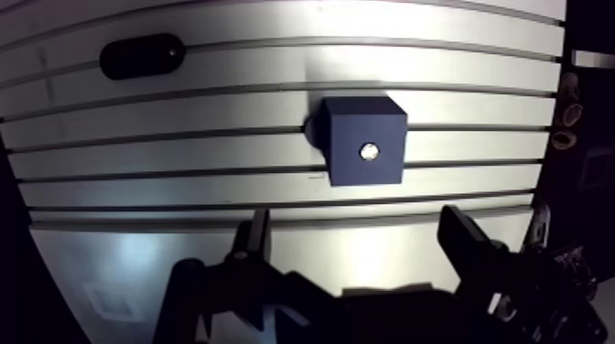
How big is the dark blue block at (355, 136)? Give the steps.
Actual size ~ 9.5 cm
Edges: (355, 96), (355, 185)
Size in pixels = 185 - 96 = 89 px
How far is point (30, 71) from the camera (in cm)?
34.7
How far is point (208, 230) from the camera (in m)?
0.448
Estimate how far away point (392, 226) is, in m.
0.450
